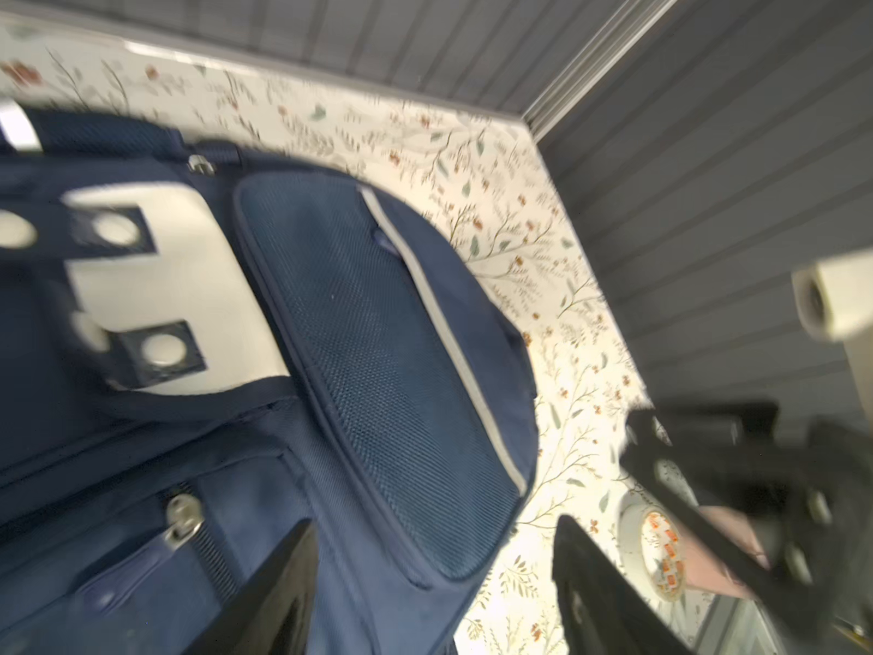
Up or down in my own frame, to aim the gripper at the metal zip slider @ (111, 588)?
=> down
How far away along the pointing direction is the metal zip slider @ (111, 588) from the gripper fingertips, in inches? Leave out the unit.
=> 0.6
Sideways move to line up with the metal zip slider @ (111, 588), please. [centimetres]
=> left by 11.0
